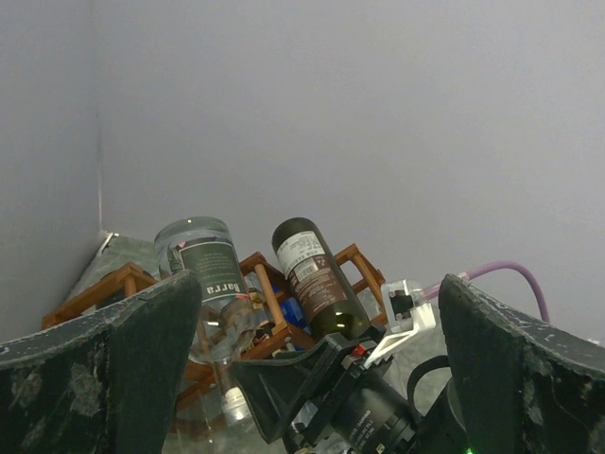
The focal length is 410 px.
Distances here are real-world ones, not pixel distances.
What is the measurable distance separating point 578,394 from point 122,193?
0.82 m

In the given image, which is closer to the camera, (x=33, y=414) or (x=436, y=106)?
(x=33, y=414)

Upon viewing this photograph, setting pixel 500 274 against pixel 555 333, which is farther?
pixel 500 274

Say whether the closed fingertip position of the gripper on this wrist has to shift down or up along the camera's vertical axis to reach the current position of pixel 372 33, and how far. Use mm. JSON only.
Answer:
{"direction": "up", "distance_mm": 297}

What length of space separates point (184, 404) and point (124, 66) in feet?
1.63

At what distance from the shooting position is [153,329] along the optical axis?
109 mm

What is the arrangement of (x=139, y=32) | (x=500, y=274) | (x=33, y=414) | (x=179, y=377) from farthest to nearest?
(x=500, y=274) > (x=139, y=32) > (x=179, y=377) > (x=33, y=414)

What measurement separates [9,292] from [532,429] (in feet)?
2.09

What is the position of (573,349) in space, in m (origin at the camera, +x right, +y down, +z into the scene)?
(0.053, 0.024, 0.076)

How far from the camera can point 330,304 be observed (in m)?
0.49

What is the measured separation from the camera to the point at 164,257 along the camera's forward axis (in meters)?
0.47

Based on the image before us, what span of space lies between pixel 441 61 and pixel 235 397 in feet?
1.76

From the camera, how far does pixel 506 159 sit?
685 mm

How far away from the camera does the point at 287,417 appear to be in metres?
0.31

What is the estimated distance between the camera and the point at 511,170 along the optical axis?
698 millimetres

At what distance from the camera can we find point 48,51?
0.52m

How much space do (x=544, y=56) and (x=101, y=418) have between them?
700mm

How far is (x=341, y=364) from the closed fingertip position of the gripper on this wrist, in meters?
0.18

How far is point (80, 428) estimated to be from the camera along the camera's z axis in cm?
7.9

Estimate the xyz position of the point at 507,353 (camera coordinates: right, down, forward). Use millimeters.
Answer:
(47, 29, 89)

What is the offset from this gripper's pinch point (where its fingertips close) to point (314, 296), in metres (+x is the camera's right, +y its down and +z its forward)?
(0.009, 0.068, 0.359)

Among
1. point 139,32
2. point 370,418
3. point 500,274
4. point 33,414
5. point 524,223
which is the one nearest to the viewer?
point 33,414

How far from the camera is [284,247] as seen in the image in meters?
0.57

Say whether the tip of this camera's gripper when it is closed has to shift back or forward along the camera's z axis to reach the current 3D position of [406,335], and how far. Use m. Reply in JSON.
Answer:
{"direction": "forward", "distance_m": 0.153}

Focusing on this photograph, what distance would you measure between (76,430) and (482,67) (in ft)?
2.19

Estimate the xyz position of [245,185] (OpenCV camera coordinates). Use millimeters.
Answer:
(-103, -75, 759)

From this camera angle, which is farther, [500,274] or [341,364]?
[500,274]
